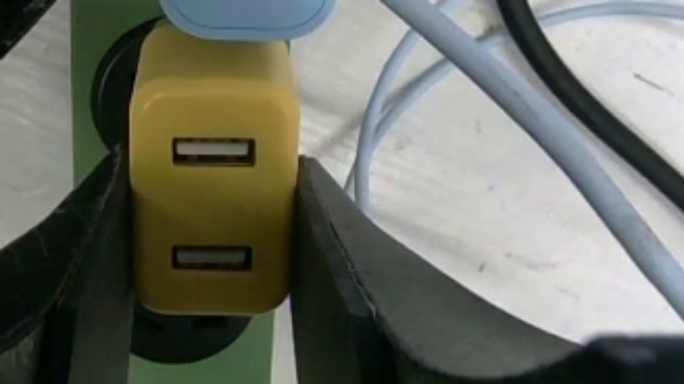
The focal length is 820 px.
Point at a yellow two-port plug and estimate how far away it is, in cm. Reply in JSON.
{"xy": [215, 117], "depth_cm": 12.5}
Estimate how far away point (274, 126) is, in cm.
12.5
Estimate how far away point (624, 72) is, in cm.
21.2
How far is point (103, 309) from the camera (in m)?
0.080
